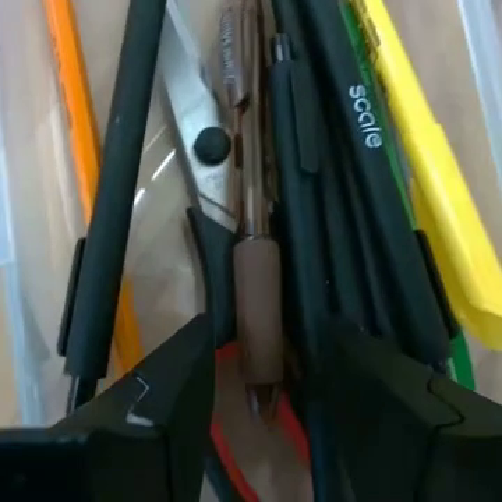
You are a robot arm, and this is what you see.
<question>What direction, left or right, puts the gripper in line with the school supplies near (335, 209)?</question>
<answer>right</answer>
<question>Along the gripper's pointing direction, how far is the fingertip plane from the school supplies near (335, 209)? Measure in inches.</question>
<answer>roughly 0.6 inches</answer>
<question>Which direction, up or down in its own view, must the hand go to point right at the school supplies near (335, 209)?</question>
<answer>up</answer>
